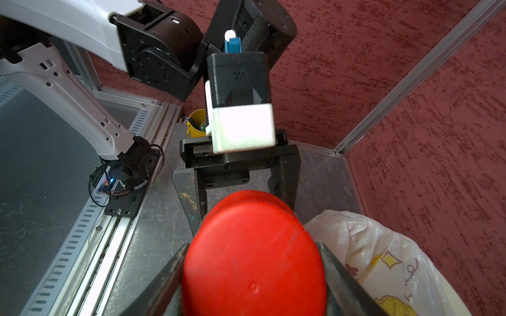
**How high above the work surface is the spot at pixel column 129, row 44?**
40.7cm.

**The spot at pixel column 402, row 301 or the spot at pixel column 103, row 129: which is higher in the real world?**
The spot at pixel column 402, row 301.

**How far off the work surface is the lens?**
51.7cm.

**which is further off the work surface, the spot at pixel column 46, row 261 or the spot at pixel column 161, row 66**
The spot at pixel column 161, row 66.

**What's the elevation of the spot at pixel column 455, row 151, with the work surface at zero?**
30.6cm.

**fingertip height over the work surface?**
41.4cm.

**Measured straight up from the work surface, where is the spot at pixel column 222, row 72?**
45.6cm.

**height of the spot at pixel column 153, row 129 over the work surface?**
0.0cm.

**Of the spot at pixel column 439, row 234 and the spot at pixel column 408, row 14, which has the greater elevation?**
The spot at pixel column 408, row 14.

